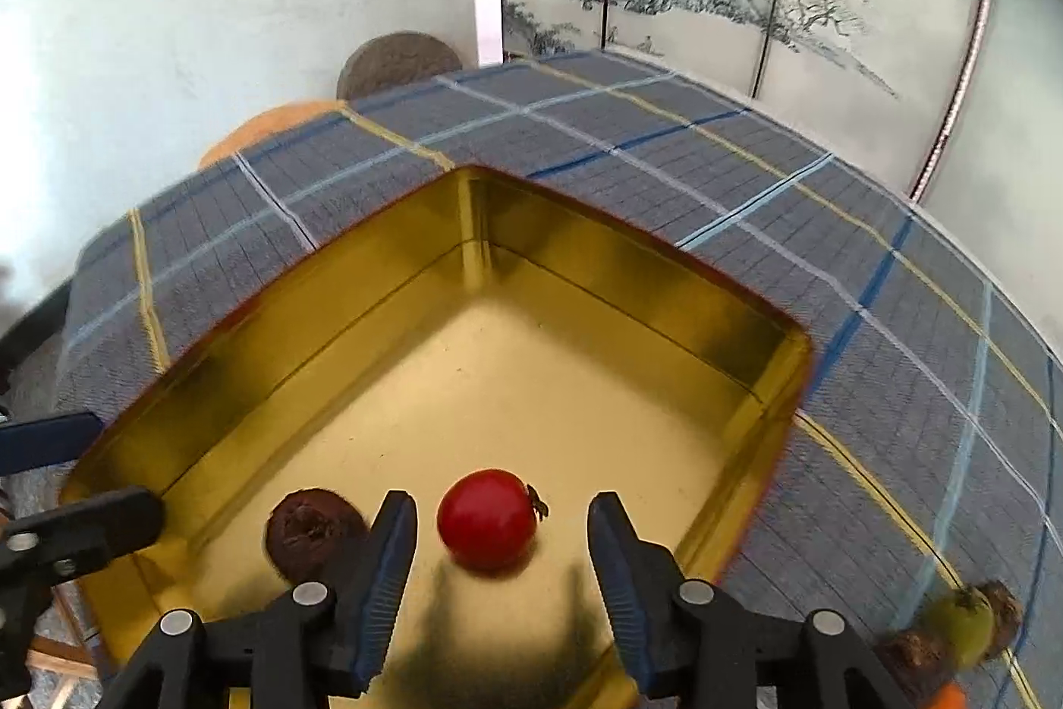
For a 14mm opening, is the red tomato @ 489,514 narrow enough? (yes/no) No.
